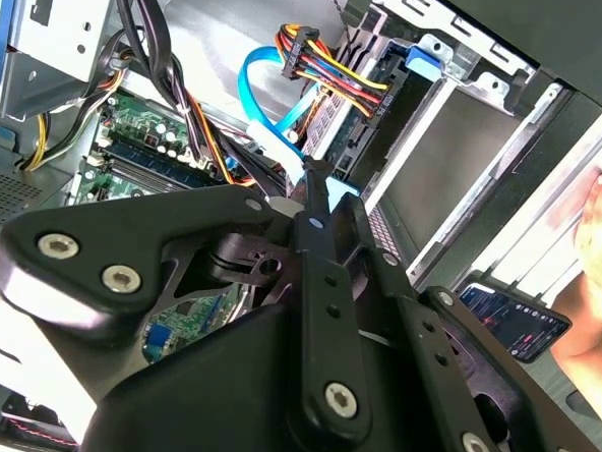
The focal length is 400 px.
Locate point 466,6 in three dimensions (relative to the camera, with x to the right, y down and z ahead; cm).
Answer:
(6.8, -9.1, 16.6)

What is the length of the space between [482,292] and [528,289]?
0.064 meters

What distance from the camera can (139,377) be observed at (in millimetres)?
62

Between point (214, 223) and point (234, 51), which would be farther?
point (234, 51)

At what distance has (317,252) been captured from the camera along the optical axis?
0.104 metres

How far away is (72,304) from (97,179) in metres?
0.334

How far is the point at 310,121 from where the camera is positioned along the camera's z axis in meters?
0.281

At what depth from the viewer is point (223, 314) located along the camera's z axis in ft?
1.252

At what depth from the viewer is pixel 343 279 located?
9.5 cm

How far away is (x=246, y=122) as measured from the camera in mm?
353

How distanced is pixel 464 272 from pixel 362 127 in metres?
0.100

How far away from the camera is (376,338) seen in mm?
95

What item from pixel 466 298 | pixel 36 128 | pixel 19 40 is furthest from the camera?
pixel 466 298

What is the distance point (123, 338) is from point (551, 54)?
0.200 meters

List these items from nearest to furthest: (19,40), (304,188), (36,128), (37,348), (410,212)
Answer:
(37,348) < (304,188) < (19,40) < (410,212) < (36,128)

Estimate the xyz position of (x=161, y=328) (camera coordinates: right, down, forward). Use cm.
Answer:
(-15.5, 11.4, 44.3)

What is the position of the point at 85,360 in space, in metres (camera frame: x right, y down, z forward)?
(-0.035, 0.022, 0.065)

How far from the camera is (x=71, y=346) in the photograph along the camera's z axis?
65 mm

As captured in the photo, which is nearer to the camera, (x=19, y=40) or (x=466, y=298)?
(x=19, y=40)

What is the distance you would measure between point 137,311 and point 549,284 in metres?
0.506

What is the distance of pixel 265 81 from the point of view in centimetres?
34.1

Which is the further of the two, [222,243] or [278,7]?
[278,7]

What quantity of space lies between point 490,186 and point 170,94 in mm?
211
